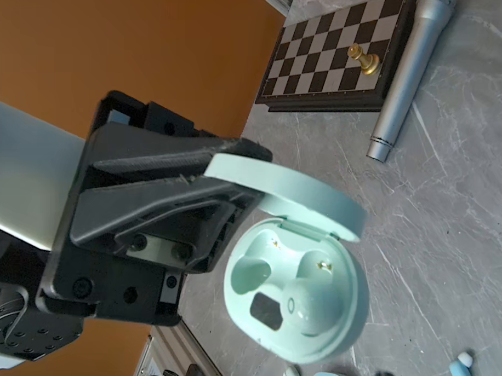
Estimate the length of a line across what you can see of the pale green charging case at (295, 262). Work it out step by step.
True span ≈ 5.8 cm
Endpoints: (280, 166), (312, 362)
Span in the image = √((312 − 280)² + (362 − 166)²) = 199 px
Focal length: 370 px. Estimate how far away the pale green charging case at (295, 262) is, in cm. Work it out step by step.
Depth = focal length × true span / span in the image = 370 × 5.8 / 199 = 10.8 cm
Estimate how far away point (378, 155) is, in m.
0.48
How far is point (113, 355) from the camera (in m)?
0.81
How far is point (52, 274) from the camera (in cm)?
14.5
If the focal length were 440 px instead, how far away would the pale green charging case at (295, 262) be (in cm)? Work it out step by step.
Depth = focal length × true span / span in the image = 440 × 5.8 / 199 = 12.8 cm
